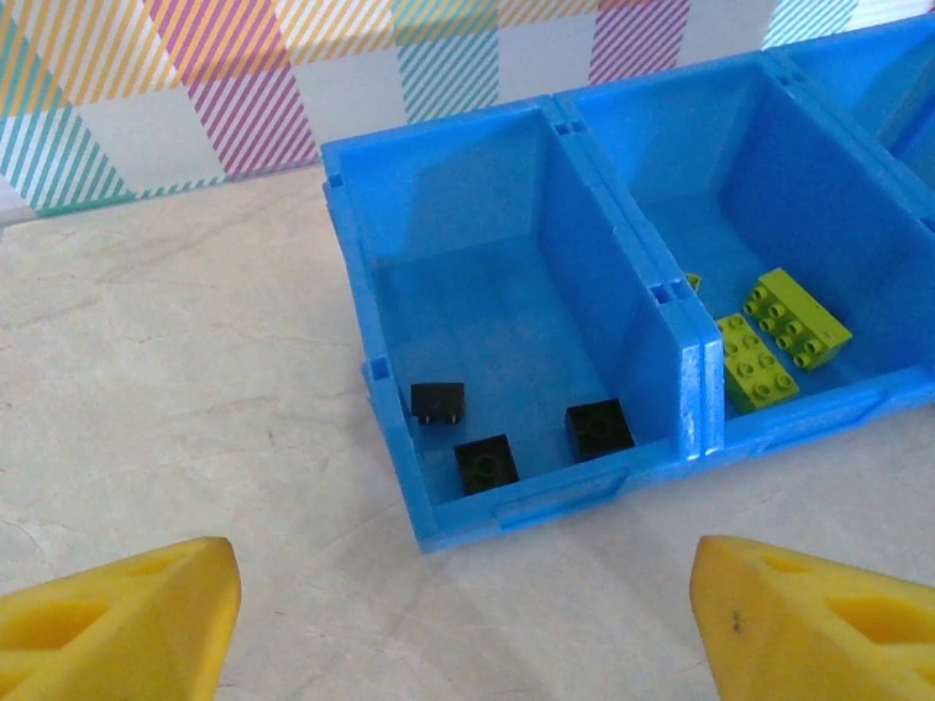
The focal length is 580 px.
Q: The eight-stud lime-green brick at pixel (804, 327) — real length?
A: 2.5 inches
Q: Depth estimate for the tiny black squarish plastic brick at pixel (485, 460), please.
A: 13.1 inches
